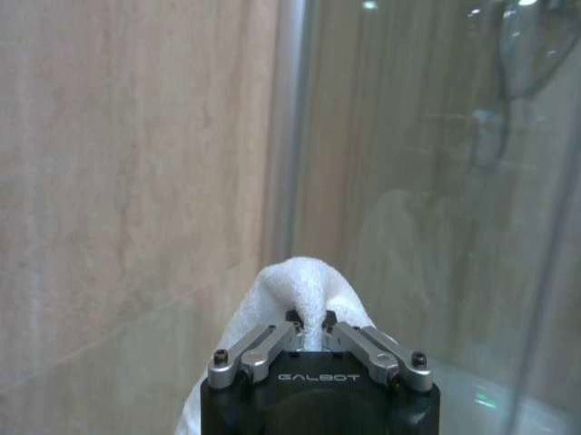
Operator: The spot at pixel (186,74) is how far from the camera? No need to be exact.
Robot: Estimated at 0.26 m.
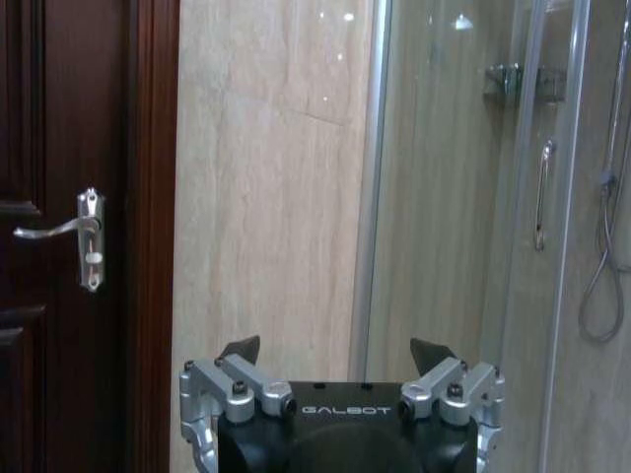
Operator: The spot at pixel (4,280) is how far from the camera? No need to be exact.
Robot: Estimated at 0.50 m.
